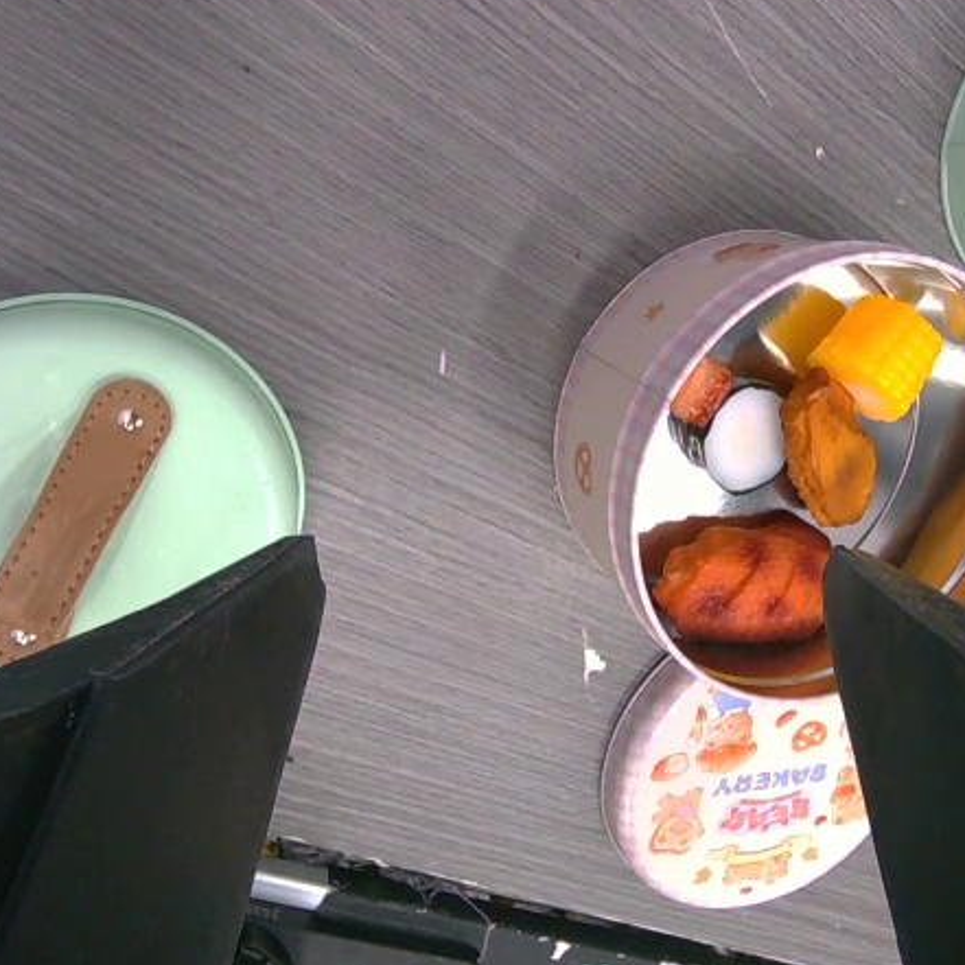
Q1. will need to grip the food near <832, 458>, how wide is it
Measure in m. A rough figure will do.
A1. I'd estimate 0.03 metres.

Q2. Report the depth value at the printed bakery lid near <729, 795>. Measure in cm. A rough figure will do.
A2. Maybe 33 centimetres.

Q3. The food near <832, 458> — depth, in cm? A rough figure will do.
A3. I'd estimate 27 centimetres.

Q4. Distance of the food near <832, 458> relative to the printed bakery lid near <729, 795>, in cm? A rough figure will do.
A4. About 14 centimetres apart.

